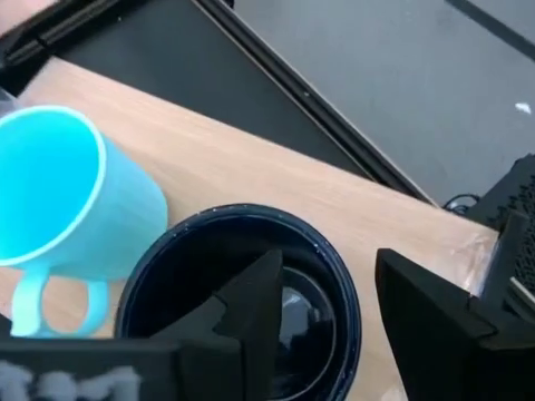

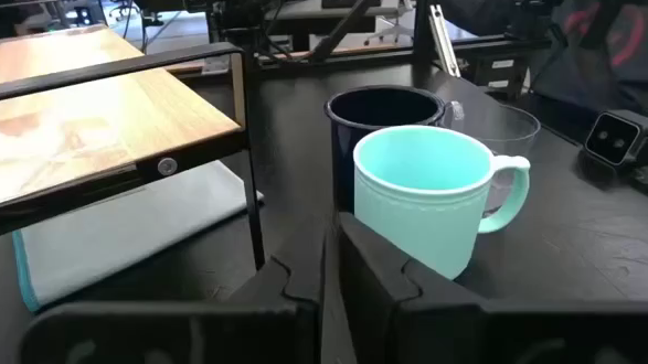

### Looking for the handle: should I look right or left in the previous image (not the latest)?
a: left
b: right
a

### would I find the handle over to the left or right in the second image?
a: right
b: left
a

